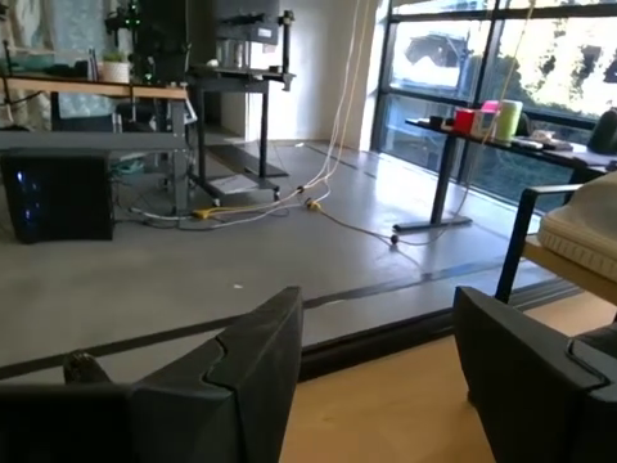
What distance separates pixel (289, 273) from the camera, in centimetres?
about 228.3 cm
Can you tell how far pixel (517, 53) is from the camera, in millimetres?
about 3476 mm
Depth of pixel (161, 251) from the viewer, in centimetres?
about 237.7 cm
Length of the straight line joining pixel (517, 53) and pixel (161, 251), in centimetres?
about 329.7 cm
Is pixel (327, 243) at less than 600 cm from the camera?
yep
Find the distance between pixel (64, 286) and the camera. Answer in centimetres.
about 199.0 cm
